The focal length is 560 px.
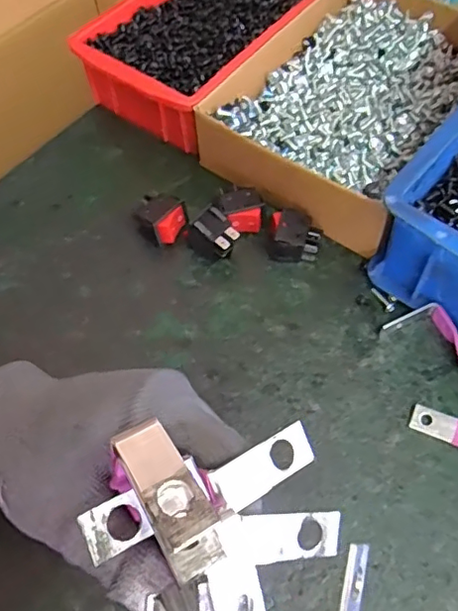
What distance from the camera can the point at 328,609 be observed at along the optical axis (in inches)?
11.38

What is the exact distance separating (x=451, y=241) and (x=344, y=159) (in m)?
0.133

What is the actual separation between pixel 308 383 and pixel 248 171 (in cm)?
16.3

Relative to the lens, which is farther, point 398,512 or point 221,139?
point 221,139

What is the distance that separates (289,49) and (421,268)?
223mm

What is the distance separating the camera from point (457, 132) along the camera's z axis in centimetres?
34.3

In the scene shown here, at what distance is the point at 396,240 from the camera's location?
1.126 feet

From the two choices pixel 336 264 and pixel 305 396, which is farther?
pixel 336 264

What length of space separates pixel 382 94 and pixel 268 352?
237 mm

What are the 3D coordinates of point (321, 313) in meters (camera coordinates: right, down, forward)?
(0.062, 0.005, 0.376)

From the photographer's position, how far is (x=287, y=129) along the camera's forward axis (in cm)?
43.0

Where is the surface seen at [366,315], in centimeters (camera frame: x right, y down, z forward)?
(9.1, 0.7, 37.3)

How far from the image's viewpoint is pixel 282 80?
437mm

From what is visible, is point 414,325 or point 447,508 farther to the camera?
point 414,325

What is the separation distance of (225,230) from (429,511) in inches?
8.36

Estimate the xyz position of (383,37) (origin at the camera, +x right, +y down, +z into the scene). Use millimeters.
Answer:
(128, -222, 466)

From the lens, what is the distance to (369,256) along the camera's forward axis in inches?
15.37

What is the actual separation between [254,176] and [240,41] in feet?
0.376

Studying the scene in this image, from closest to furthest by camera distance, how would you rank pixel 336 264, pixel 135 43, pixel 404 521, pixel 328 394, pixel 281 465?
1. pixel 281 465
2. pixel 404 521
3. pixel 328 394
4. pixel 336 264
5. pixel 135 43

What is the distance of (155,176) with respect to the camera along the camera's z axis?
0.446 meters

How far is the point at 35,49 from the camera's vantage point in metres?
0.769

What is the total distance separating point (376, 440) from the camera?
0.332 m

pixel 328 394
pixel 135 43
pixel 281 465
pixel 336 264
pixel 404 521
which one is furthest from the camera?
pixel 135 43
